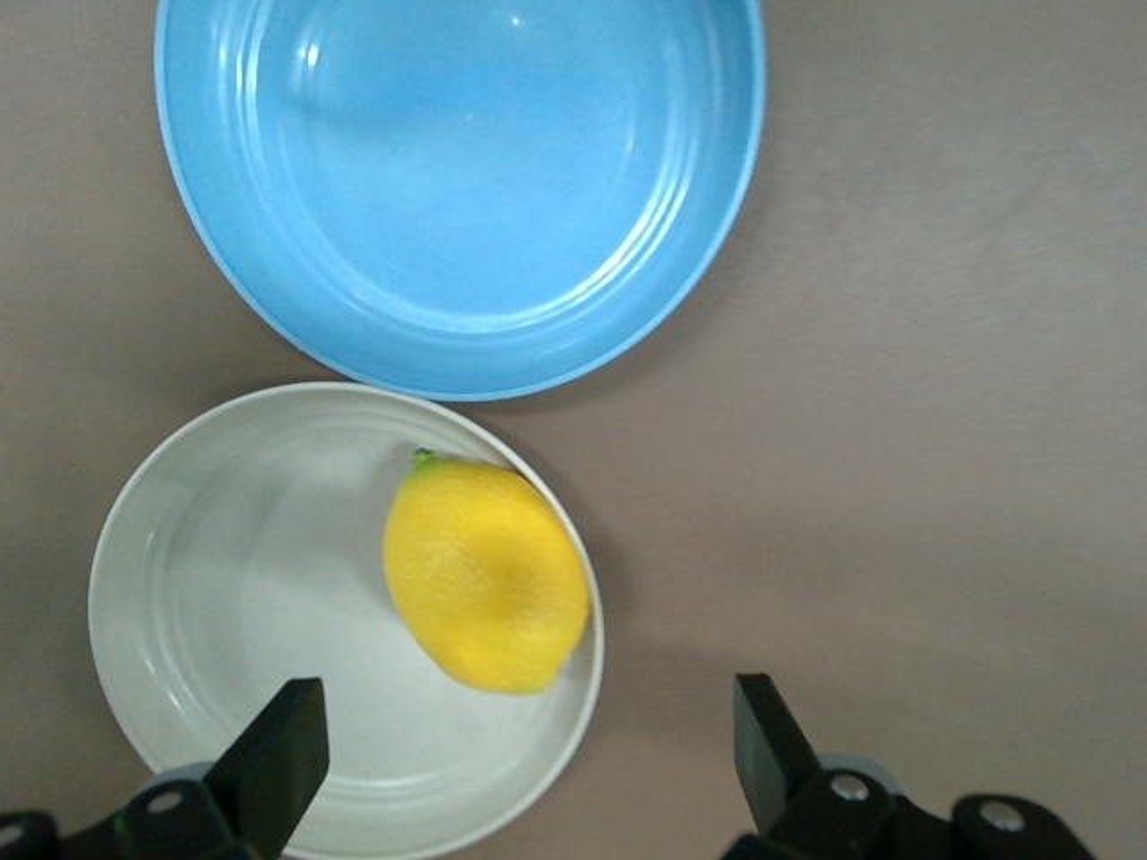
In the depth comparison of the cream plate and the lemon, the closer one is the lemon.
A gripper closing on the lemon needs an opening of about 7.0 centimeters.
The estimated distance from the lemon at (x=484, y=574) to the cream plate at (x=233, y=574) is 11.8 centimeters.
